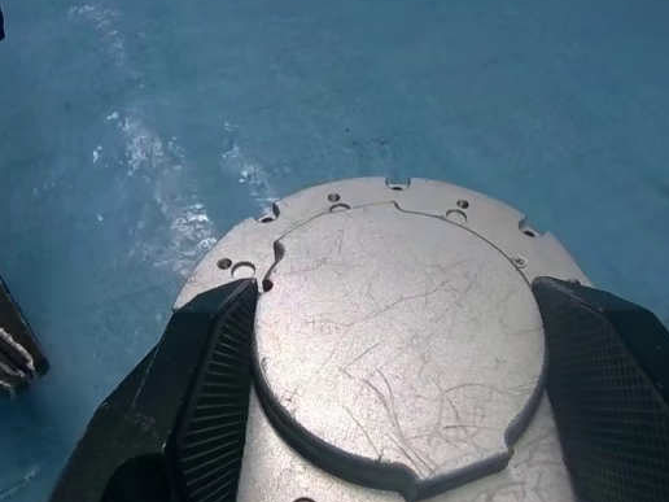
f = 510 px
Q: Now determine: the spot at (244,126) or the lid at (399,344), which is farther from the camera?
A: spot at (244,126)
